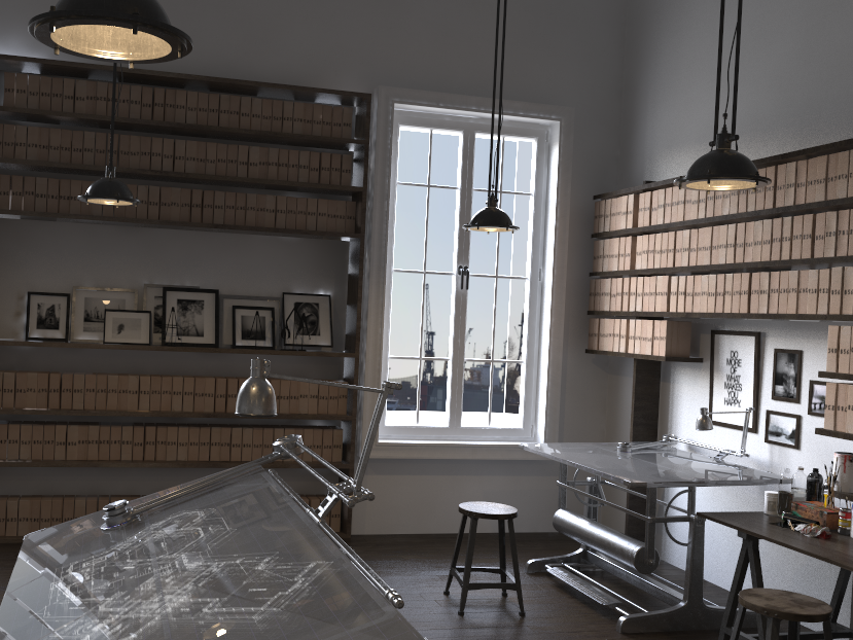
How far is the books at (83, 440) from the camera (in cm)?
588.9
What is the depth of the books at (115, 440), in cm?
593.9
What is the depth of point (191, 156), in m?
5.966
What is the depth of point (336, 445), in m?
6.253
